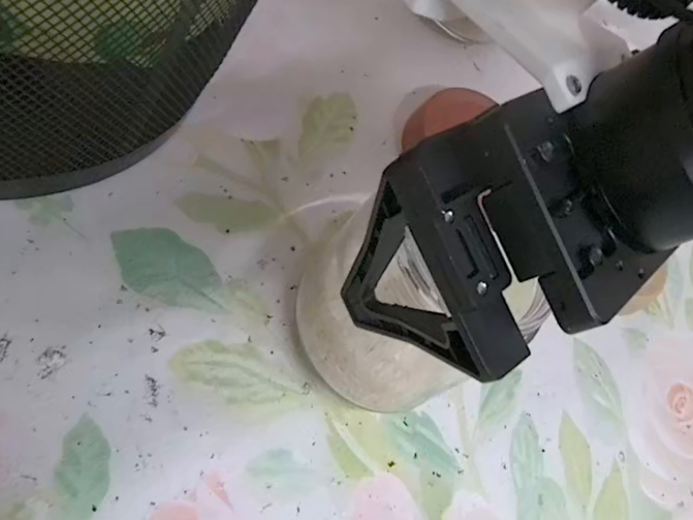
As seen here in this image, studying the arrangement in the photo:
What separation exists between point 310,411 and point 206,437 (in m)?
0.044

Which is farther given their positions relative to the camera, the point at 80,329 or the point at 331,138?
the point at 331,138

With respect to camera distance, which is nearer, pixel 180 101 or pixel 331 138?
pixel 180 101

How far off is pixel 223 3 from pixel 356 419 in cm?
17.3

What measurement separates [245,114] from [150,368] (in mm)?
126

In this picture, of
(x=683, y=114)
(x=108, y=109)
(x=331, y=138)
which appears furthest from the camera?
(x=331, y=138)

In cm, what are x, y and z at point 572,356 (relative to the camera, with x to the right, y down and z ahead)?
(13.2, 5.3, 39.1)

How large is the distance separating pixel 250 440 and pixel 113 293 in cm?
7.8

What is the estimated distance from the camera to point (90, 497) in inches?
10.98

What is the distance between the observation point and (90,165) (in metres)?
0.311

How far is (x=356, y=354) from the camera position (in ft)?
0.997

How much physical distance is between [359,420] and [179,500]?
79 millimetres

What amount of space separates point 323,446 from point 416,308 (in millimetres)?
92

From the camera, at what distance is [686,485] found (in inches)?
15.36

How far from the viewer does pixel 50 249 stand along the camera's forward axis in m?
0.306

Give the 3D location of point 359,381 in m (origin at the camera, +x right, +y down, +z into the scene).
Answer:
(0.008, 0.048, 0.310)

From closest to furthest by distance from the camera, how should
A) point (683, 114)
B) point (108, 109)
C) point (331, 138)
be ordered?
point (683, 114)
point (108, 109)
point (331, 138)

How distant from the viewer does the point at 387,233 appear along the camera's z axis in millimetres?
222

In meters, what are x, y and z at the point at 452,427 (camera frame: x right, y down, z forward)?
(0.054, 0.076, 0.343)

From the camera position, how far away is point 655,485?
380mm

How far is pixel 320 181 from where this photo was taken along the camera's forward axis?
0.364 meters

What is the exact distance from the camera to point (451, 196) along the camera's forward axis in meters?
0.202

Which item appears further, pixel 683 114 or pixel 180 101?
pixel 180 101
